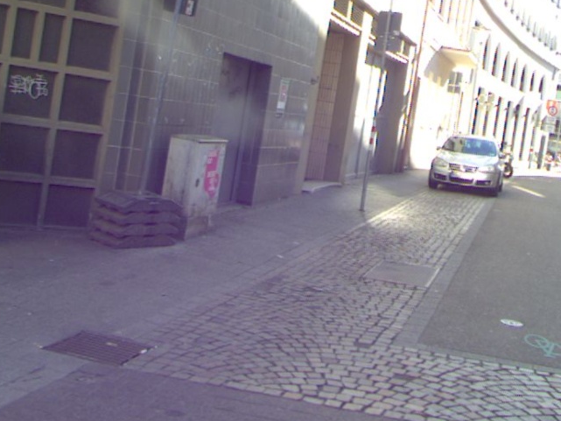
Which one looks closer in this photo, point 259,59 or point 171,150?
point 171,150

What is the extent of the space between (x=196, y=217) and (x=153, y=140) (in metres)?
1.15

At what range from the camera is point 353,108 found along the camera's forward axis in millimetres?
17483

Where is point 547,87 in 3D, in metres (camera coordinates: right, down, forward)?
(22.19, -9.76, 69.81)

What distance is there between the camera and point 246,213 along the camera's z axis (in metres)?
11.8

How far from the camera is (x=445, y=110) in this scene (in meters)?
33.8

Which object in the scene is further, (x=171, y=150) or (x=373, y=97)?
(x=373, y=97)

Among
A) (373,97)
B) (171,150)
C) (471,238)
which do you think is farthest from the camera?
(373,97)

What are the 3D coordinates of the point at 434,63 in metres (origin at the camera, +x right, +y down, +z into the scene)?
(5.14, -4.70, 28.16)

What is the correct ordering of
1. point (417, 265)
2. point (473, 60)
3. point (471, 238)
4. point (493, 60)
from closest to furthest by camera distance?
point (417, 265), point (471, 238), point (473, 60), point (493, 60)

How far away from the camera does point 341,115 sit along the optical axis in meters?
17.4

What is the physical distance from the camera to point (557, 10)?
68.0m

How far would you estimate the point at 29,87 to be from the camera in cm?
805

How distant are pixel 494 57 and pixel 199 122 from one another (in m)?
41.4

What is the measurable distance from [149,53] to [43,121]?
1167 millimetres

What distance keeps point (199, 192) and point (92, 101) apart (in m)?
1.41

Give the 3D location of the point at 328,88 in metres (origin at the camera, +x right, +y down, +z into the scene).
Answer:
(0.99, -2.38, 17.35)

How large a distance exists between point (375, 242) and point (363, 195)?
19.6 feet

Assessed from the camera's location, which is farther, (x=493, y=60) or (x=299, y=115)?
(x=493, y=60)

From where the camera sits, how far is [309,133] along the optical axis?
14467 mm

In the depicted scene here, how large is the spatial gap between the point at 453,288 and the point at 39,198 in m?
4.05

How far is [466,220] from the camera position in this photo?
15.3 metres

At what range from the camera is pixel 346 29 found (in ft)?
51.9
